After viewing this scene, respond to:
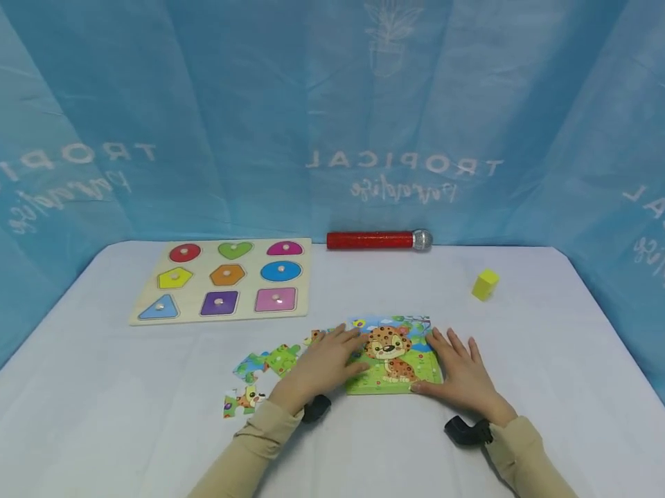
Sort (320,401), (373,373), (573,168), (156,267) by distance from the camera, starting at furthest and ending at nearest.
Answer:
1. (156,267)
2. (573,168)
3. (373,373)
4. (320,401)

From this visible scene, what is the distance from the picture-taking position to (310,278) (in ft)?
2.221

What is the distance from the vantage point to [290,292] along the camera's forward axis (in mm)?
651

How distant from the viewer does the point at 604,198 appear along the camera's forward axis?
0.582m

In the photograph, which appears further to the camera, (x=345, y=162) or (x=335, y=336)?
(x=345, y=162)

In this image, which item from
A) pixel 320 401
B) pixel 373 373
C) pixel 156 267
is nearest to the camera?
pixel 320 401

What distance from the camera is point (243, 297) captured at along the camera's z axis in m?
0.645

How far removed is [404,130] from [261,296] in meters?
0.424

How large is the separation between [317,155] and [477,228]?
0.397 metres

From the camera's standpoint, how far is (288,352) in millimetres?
557

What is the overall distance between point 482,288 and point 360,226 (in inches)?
11.70

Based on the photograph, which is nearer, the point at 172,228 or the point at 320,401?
the point at 320,401

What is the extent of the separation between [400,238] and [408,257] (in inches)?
1.93

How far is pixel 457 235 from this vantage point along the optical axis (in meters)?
0.744

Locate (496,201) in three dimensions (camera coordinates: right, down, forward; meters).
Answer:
(0.344, -0.112, 0.667)

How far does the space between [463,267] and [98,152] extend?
28.16 inches

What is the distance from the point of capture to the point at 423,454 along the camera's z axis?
17.36 inches

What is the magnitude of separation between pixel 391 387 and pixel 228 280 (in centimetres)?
37.2

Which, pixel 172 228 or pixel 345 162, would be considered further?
pixel 172 228

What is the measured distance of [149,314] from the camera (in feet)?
2.053

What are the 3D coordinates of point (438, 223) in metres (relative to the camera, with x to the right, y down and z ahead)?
(0.236, -0.064, 0.720)

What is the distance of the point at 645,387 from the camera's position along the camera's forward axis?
18.55 inches

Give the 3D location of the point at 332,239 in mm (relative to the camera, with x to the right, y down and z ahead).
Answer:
(1, -22, 723)
